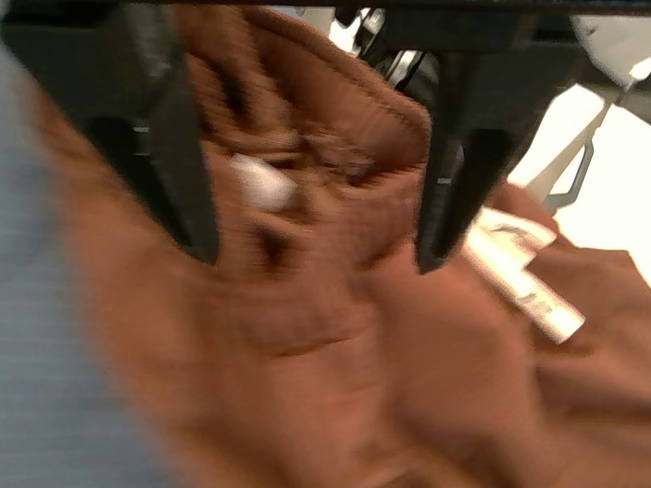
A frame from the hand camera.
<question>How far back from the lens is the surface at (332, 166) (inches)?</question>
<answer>about 7.1 inches</answer>
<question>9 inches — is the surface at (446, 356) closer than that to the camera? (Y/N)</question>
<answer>Y</answer>
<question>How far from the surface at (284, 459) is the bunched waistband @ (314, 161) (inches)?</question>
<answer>about 4.6 inches</answer>
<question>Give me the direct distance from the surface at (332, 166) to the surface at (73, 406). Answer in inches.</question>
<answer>about 5.7 inches</answer>
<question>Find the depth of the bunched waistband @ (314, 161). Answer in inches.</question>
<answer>about 7.1 inches</answer>
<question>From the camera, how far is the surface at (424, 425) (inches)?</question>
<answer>about 7.1 inches</answer>
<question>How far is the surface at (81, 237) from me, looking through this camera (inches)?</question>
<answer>about 6.9 inches</answer>
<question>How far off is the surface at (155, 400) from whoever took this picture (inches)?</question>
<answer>about 6.8 inches</answer>
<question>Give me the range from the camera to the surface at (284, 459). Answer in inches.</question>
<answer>about 6.5 inches</answer>
